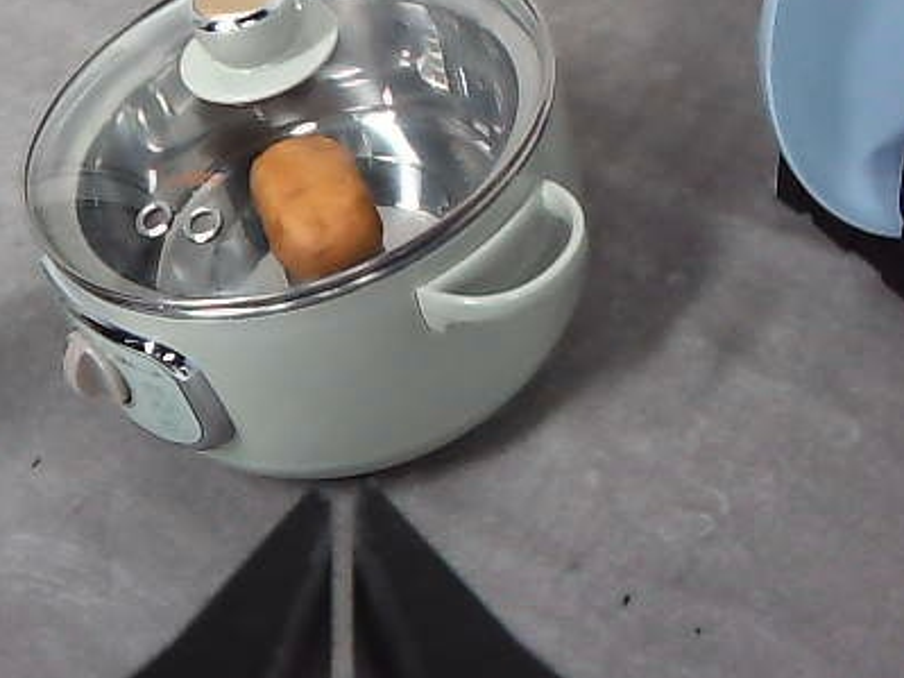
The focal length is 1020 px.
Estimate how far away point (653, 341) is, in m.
0.484
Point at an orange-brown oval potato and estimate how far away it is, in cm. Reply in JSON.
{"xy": [306, 187], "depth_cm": 47.1}
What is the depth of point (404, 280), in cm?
37.8
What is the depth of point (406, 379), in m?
0.408
